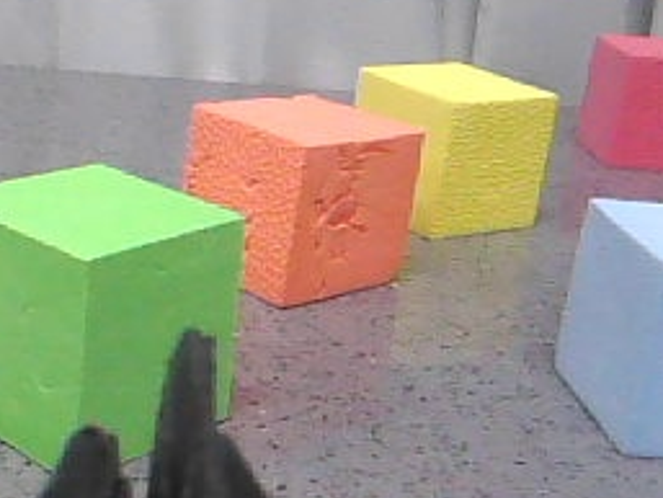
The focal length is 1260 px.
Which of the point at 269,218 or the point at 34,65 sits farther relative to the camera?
the point at 34,65

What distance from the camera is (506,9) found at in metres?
0.79

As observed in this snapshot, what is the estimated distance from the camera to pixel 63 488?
0.11 m

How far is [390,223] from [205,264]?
0.15 m

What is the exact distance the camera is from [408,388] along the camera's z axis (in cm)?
39.7

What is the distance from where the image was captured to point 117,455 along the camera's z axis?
11.7 centimetres

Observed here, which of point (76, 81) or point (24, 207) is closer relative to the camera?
point (24, 207)

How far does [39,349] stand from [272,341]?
0.12m

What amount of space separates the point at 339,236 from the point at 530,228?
0.14m

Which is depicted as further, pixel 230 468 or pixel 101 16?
pixel 101 16

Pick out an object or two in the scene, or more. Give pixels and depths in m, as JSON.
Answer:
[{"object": "green cube", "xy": [86, 305], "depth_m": 0.300}]

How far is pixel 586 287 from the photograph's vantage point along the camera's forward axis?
1.330ft

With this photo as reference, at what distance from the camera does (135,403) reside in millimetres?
324

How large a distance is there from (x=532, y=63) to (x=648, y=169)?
0.14m

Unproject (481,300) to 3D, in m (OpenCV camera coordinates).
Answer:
(0.054, 0.019, 0.477)

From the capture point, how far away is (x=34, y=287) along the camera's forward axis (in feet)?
1.01

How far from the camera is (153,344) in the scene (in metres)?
0.32

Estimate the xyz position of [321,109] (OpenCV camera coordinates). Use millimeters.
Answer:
(-4, -52, 476)
